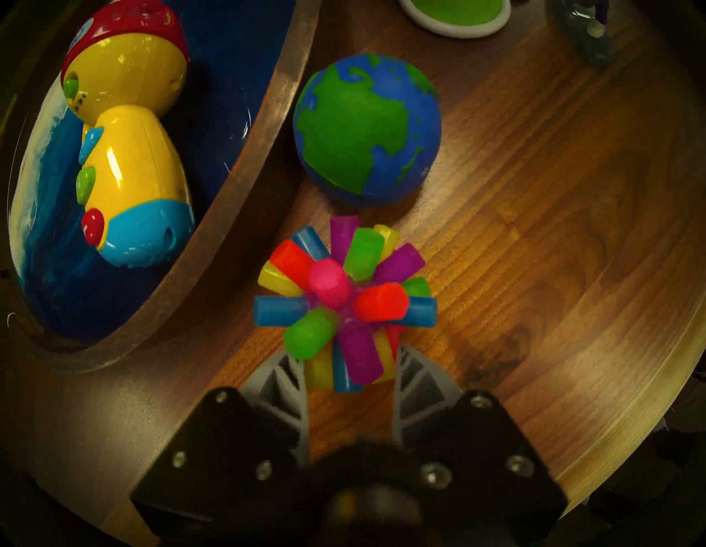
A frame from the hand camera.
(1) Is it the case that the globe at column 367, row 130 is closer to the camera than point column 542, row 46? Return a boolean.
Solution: True
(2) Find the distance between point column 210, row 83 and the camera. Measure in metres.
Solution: Approx. 0.148 m.
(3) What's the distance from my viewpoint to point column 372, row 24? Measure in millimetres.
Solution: Approx. 144 mm.
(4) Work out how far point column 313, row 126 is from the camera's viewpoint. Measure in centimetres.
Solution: Approx. 9.3 cm.
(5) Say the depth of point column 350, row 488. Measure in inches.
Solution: Approx. 2.0 in.
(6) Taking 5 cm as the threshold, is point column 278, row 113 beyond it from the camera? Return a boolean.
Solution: True
